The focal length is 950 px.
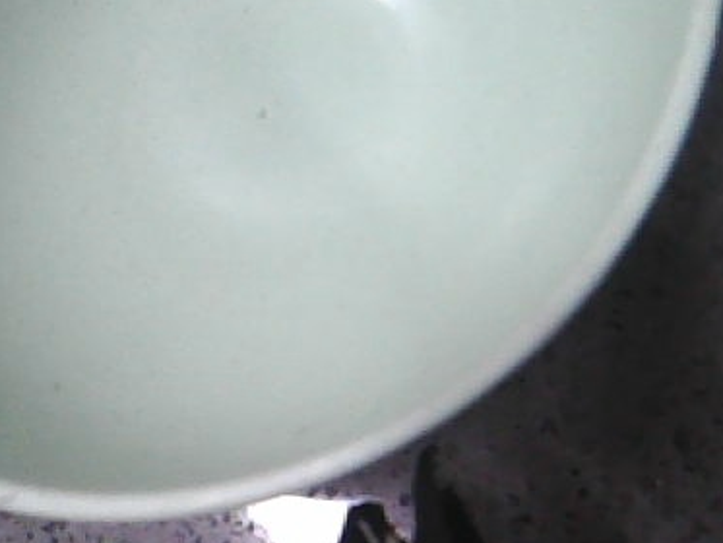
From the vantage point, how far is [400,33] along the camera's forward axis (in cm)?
16.0

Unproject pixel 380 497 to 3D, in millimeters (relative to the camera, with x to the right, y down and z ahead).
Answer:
(3, 36, 148)

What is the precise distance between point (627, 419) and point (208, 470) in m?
0.069

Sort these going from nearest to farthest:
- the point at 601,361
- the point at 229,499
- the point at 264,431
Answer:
the point at 229,499 → the point at 264,431 → the point at 601,361

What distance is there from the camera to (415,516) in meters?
0.108

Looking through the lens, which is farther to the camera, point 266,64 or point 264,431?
point 266,64

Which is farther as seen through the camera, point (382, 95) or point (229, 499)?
point (382, 95)

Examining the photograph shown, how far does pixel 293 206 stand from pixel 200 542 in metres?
0.057

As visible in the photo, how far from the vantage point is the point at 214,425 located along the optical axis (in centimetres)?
12.3

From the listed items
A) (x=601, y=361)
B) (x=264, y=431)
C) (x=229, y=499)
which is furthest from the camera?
(x=601, y=361)

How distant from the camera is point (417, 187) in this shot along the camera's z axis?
0.505ft

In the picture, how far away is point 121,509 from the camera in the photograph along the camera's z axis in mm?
99

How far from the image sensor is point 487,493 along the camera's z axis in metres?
0.146

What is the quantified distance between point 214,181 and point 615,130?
7.3 centimetres

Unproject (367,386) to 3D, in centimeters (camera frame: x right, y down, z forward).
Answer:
(0.1, 1.5, 12.5)

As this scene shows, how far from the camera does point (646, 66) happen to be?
0.361 feet

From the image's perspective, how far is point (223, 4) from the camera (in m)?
0.170

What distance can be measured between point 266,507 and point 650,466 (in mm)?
61

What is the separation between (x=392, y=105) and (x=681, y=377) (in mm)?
64

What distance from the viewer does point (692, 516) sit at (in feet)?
0.454

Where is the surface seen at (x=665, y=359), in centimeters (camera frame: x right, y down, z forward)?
(4.7, 1.4, 14.4)

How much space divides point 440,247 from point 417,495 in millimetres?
38

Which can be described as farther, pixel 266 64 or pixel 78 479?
pixel 266 64
